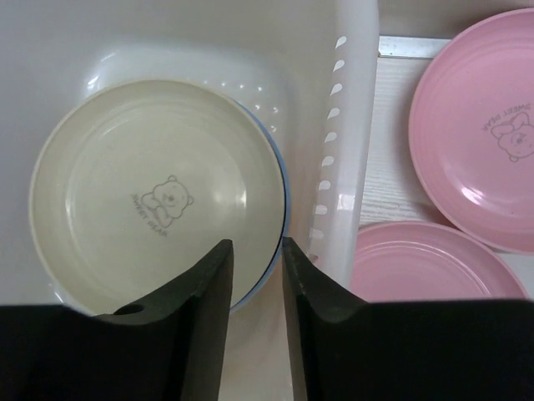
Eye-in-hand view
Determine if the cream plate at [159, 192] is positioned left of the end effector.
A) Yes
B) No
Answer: A
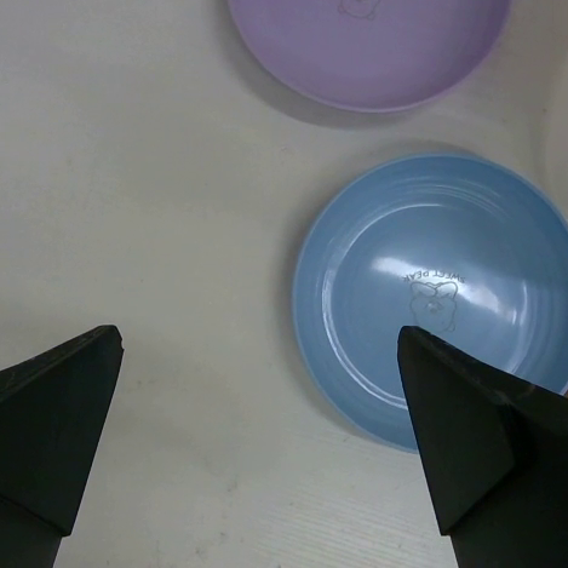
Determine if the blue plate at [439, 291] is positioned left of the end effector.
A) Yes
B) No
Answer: B
